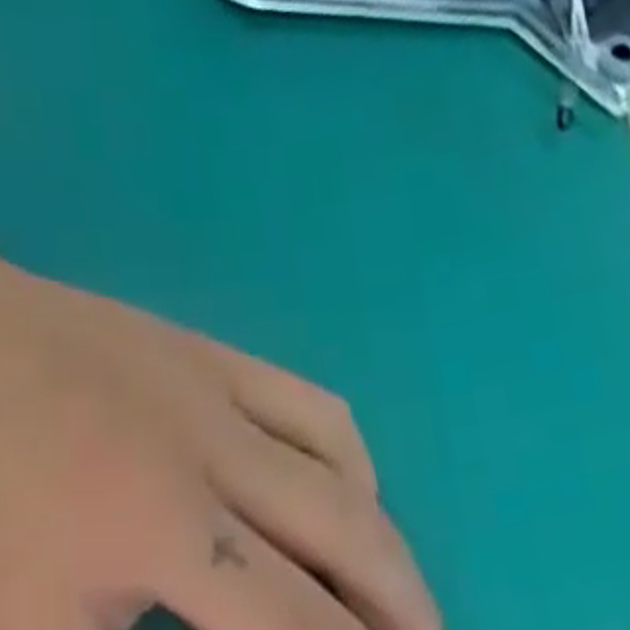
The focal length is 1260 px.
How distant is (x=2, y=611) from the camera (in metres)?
0.23

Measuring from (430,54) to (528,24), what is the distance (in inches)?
1.05

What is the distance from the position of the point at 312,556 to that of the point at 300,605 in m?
0.01

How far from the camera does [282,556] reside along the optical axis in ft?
0.79

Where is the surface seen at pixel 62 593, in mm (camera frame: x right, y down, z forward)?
(-45, 49, 228)

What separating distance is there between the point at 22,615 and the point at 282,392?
0.221 feet

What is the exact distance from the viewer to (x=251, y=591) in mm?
235

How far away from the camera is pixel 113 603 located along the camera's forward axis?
23.0 centimetres

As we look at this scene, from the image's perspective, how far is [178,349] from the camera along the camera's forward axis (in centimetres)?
26.5

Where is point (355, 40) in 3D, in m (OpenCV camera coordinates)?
(0.011, -0.073, 0.331)

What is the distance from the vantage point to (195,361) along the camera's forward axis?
264 mm

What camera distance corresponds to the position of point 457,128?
0.33m

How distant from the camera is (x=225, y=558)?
9.16 inches

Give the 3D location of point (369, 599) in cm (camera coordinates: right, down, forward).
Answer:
(1.0, 5.5, 25.0)

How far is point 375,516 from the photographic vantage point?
0.25 meters
